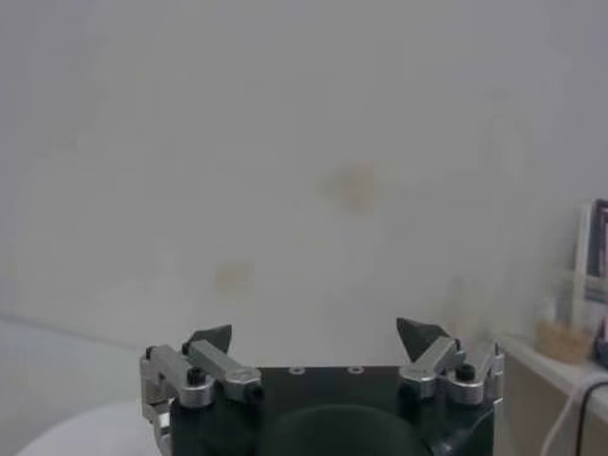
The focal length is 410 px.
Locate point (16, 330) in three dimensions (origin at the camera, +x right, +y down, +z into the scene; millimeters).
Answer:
(-425, 151, 588)

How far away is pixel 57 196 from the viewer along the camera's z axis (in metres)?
0.62

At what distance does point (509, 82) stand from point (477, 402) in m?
0.61

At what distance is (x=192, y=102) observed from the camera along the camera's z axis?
609mm

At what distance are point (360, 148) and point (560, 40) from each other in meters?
0.34

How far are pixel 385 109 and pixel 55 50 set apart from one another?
504mm

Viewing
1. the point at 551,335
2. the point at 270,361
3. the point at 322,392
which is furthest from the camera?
the point at 270,361

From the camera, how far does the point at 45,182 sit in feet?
2.03

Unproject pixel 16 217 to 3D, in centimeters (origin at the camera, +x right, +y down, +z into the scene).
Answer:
(-44.1, -1.6, 61.4)

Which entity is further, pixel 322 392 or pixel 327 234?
pixel 327 234

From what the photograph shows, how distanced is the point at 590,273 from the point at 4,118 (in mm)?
894

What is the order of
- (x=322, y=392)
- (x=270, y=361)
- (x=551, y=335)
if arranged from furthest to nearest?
1. (x=270, y=361)
2. (x=551, y=335)
3. (x=322, y=392)

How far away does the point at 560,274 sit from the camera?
568 millimetres

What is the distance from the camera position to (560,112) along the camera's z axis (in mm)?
637

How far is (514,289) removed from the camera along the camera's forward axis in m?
0.66

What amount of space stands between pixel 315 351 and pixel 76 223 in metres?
0.42

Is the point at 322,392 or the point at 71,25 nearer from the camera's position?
the point at 322,392

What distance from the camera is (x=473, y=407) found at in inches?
5.86

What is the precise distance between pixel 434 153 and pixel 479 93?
0.371 ft

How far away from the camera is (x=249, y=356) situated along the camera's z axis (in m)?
0.65

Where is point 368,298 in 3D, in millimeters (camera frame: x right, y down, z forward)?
(103, 112, 652)

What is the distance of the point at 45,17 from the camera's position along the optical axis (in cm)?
60.2

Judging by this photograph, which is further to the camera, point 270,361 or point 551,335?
point 270,361
